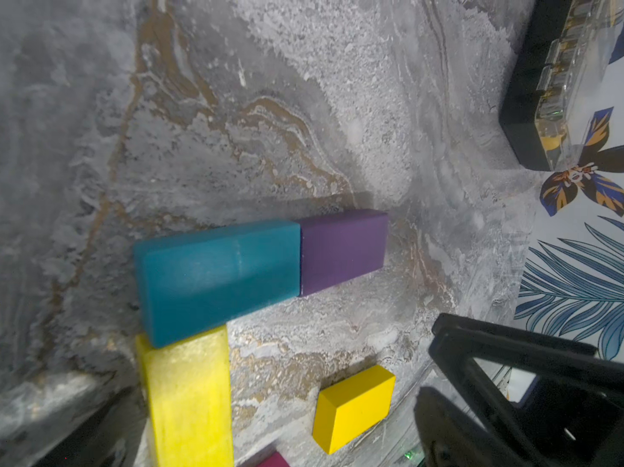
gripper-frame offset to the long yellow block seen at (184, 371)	Left 32 millimetres, then up 8 millimetres, then forward 6 millimetres
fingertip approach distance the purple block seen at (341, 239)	55 millimetres
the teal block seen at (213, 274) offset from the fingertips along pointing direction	18 millimetres
